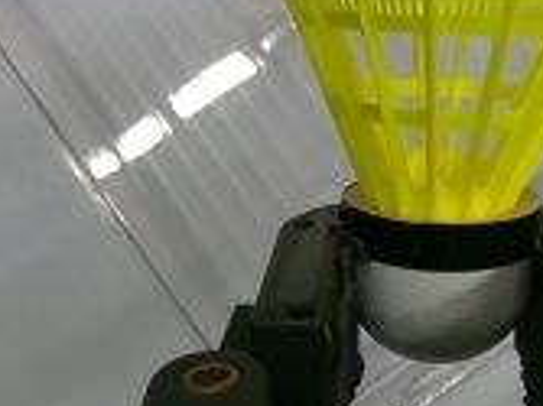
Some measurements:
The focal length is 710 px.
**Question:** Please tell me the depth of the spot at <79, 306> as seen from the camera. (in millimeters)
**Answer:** 256 millimeters.

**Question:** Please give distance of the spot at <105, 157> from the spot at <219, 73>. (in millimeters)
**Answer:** 51 millimeters.

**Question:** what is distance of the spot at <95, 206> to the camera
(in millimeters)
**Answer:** 261 millimeters.

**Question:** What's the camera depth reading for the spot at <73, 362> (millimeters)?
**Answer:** 253 millimeters.

